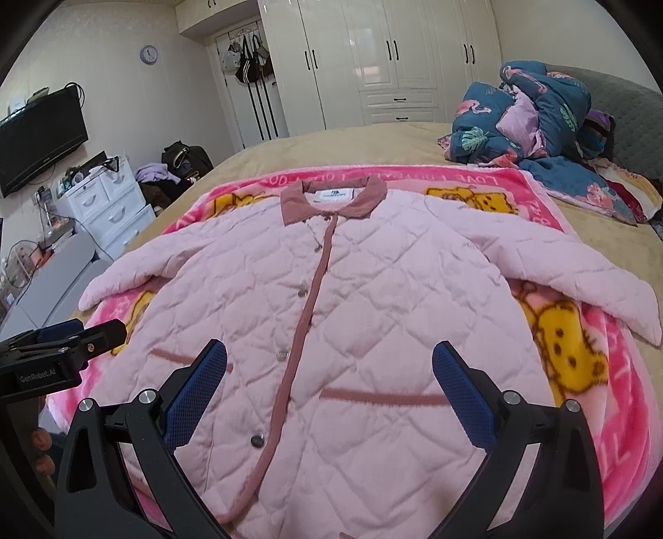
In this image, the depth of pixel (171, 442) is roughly 5.5 cm.
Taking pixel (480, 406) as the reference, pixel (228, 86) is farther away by 243.1 cm.
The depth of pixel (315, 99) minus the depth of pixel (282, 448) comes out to 195.7 cm.
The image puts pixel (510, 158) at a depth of 60.3 cm.
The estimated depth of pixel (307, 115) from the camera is 226.1 cm.
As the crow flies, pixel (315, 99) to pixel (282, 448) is 273.4 cm.
